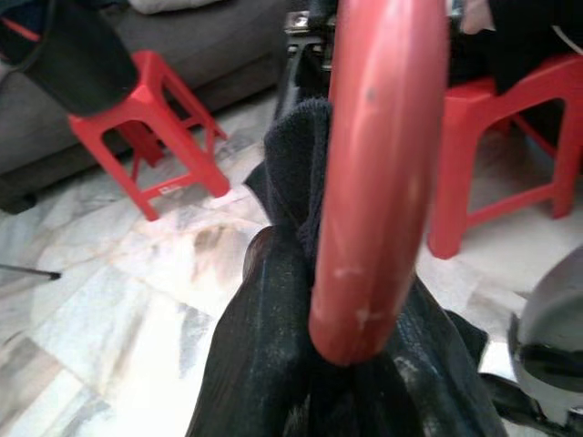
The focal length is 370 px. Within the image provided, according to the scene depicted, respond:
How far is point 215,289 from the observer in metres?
1.044

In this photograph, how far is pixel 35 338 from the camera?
1.160 meters

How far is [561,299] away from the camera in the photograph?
308 mm

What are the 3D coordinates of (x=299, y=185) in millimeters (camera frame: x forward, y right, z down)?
(86, 1, -7)

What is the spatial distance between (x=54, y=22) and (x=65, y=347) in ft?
2.923

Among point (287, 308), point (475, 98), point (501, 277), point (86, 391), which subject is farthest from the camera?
point (86, 391)

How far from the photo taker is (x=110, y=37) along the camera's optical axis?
927 millimetres

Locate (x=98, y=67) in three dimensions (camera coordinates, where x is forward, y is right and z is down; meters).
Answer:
(0.906, -0.483, -0.368)

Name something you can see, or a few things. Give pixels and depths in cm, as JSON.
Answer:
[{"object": "red bar", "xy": [378, 172], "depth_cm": 5.3}]

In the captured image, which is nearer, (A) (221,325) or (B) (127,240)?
(A) (221,325)

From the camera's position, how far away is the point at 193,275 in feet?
3.601

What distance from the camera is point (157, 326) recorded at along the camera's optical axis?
1.037m

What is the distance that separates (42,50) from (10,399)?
96.7 centimetres

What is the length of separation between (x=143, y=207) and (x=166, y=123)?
33.2cm

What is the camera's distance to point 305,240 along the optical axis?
0.080 meters

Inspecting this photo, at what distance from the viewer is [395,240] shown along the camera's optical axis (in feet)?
0.185

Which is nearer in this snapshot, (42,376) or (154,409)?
(154,409)

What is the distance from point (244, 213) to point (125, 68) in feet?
1.705
